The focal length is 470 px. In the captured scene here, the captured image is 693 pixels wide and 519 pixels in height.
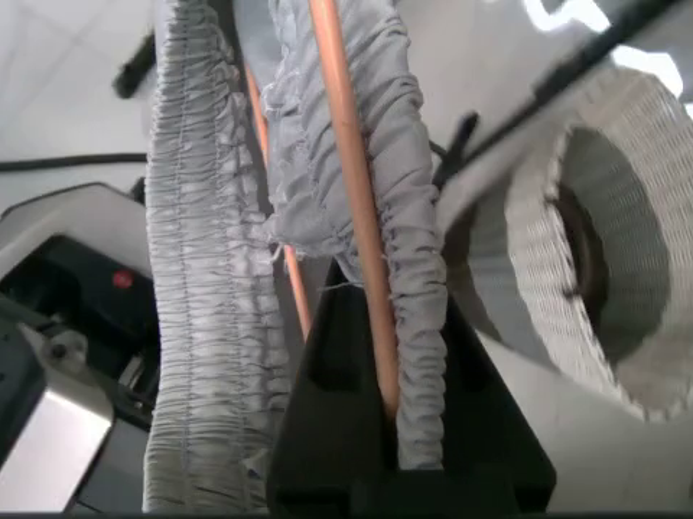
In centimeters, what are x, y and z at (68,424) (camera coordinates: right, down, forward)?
(-18.1, 10.8, 29.6)

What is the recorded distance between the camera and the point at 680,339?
774mm

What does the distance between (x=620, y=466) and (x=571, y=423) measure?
0.168 metres

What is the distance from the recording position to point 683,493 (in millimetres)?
1151

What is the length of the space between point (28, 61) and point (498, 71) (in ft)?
3.768

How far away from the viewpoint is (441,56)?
1200mm

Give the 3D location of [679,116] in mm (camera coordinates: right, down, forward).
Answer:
(550, -238, 765)

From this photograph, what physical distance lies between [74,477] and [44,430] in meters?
0.037

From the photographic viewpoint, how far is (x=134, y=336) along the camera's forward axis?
0.761m

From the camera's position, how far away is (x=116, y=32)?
3.485 feet

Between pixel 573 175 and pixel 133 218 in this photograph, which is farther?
pixel 573 175

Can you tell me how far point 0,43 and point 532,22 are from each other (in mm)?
1322

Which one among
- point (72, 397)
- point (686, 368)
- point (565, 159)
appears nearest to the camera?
point (72, 397)

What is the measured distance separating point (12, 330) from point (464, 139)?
3.463 feet

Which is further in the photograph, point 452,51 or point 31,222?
point 452,51

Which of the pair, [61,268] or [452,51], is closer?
[61,268]

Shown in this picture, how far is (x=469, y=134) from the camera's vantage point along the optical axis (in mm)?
1167

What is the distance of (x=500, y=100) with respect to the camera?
48.78 inches

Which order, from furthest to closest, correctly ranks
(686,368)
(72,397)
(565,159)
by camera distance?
(565,159) > (686,368) > (72,397)

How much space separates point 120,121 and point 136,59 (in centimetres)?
14.4

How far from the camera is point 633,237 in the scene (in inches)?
36.86

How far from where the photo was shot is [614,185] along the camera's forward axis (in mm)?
944

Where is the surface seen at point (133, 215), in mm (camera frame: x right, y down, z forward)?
(-354, -74, 763)
